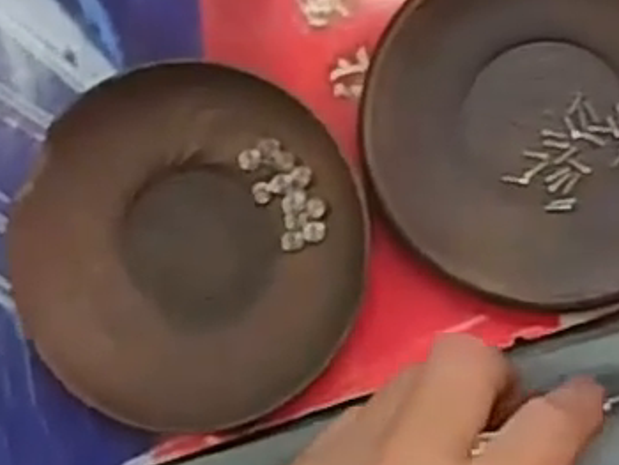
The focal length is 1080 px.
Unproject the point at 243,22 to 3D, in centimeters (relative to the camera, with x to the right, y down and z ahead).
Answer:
(-2.2, -7.0, 35.9)

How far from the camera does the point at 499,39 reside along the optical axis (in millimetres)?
338

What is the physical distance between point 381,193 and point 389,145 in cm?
1.5

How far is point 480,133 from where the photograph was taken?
34.1 cm

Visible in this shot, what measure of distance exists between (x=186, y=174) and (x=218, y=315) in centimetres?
4.8

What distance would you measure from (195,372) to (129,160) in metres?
0.073

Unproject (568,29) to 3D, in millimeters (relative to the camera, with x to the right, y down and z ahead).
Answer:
(82, -64, 335)

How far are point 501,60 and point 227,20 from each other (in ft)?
0.304

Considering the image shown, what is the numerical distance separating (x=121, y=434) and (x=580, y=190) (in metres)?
0.168

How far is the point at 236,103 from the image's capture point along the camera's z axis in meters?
0.358

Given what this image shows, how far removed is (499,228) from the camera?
33.7 cm

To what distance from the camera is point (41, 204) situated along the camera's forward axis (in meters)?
0.359

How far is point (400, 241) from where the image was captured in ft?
1.113

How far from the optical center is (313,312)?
34.6 centimetres

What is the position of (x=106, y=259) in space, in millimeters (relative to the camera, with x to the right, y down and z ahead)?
(-66, 8, 359)

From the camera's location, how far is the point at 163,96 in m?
0.360

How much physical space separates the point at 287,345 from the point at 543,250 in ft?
0.284

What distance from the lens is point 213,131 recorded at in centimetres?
35.7
